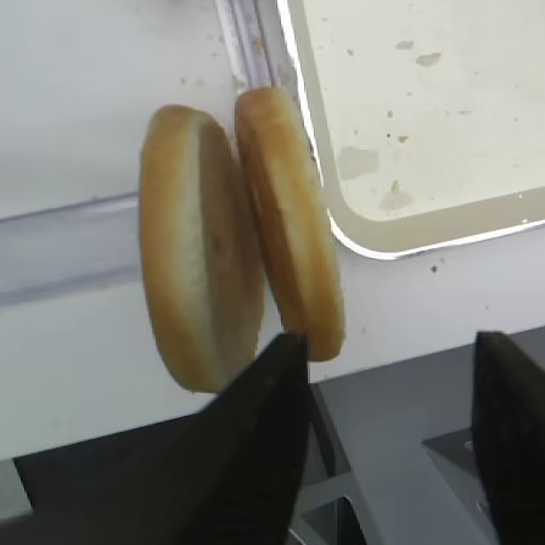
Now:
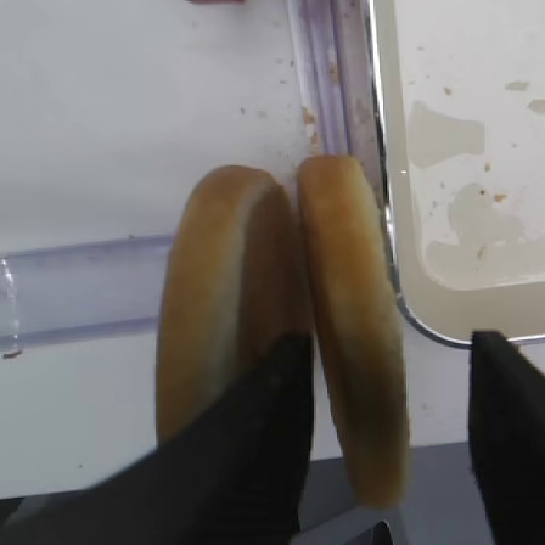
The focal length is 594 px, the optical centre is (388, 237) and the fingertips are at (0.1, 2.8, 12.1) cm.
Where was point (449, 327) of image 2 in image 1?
[374, 245]
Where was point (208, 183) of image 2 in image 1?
[158, 119]
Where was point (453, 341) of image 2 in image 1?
[378, 258]
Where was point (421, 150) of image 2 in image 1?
[335, 103]
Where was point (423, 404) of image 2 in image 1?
[363, 328]
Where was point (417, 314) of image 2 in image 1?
[346, 235]
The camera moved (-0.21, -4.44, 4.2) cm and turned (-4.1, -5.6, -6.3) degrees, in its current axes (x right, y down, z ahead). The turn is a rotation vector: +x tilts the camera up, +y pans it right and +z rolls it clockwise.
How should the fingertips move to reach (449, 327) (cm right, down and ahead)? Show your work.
Same point in image 1: (374, 245)
Lens distortion: small
Corrected for the turn = (374, 245) rotated by (4.1, 5.6, 6.3) degrees = (434, 204)
Shift in y = 204 − 327 = -123 px
Pixels from centre = 204 − 237 = -33 px
Depth = (focal length × move down − pixels from centre × move ahead) ÷ shift = (594 × (-4.44) − (-33) × 4.2) ÷ (-123) = (-2637.36 − (-138.6)) ÷ (-123) = -2498.76 ÷ (-123) = 20.3 cm
Right of the camera = (x − centre x) × depth ÷ focal length = (449 − 388) × 20.3 ÷ 594 = 2.1 cm
Down from the camera = (y − centre y) × depth ÷ focal length = (327 − 237) × 20.3 ÷ 594 = 3.1 cm
From the fingertips = (right, down, depth) − fingertips = (2.1, 3.1, 20.3) − (0.1, 2.8, 12.1) = (2.0, 0.3, 8.2) cm
Between the fingers? no
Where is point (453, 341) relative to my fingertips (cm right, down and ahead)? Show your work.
Same point in image 1: (378, 258)
Lens distortion: small
Corrected for the turn = (378, 258) rotated by (4.1, 5.6, 6.3) degrees = (436, 217)
Shift in y = 217 − 341 = -124 px
Pixels from centre = 217 − 237 = -20 px
Depth = (focal length × move down − pixels from centre × move ahead) ÷ shift = (594 × (-4.44) − (-20) × 4.2) ÷ (-124) = (-2637.36 − (-84)) ÷ (-124) = -2553.36 ÷ (-124) = 20.6 cm
Right of the camera = (x − centre x) × depth ÷ focal length = (453 − 388) × 20.6 ÷ 594 = 2.3 cm
Down from the camera = (y − centre y) × depth ÷ focal length = (341 − 237) × 20.6 ÷ 594 = 3.6 cm
From the fingertips = (right, down, depth) − fingertips = (2.3, 3.6, 20.6) − (0.1, 2.8, 12.1) = (2.2, 0.8, 8.5) cm
Between the fingers? no
